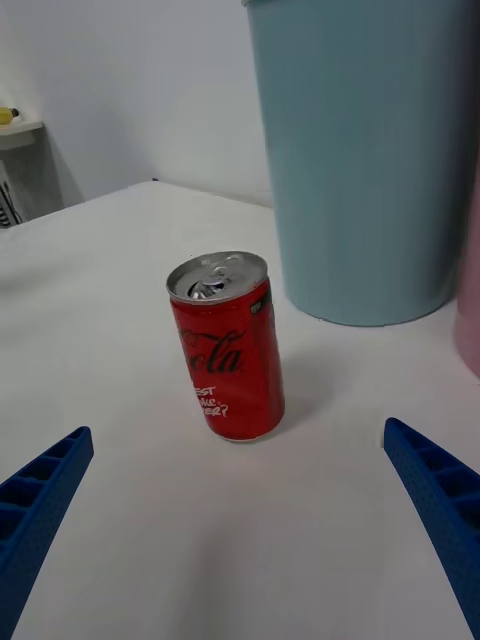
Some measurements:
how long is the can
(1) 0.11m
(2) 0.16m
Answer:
(1) 0.11m
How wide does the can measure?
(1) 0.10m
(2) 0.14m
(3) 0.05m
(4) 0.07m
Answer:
(3) 0.05m
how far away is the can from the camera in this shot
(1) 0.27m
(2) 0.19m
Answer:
(2) 0.19m
